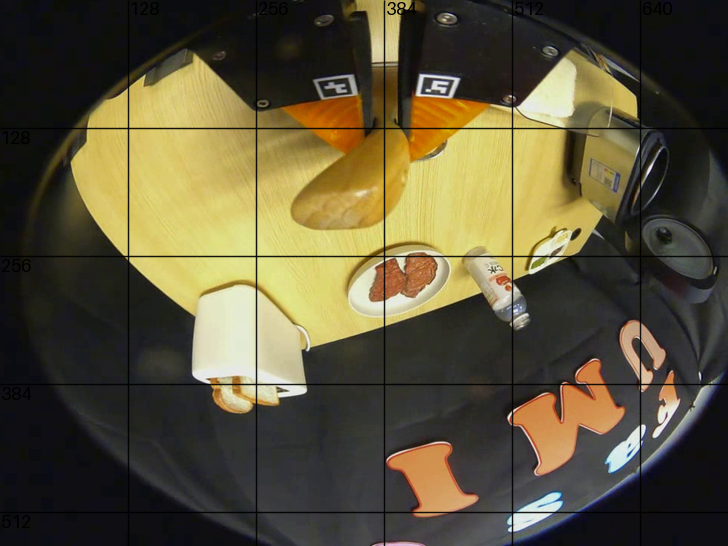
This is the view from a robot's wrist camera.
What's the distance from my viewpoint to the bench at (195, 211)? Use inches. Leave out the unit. 9.1
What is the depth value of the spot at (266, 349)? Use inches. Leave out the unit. 12.3
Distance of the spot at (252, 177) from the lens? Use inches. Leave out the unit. 8.8
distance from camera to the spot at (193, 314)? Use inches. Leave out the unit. 14.8
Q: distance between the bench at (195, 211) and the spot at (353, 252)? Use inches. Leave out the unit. 9.3
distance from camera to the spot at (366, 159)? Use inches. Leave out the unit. 3.3
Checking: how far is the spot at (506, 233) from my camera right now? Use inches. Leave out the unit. 17.1
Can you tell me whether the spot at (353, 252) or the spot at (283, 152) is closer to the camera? spot at (283, 152)
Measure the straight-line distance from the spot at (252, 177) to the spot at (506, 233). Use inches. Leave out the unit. 18.4
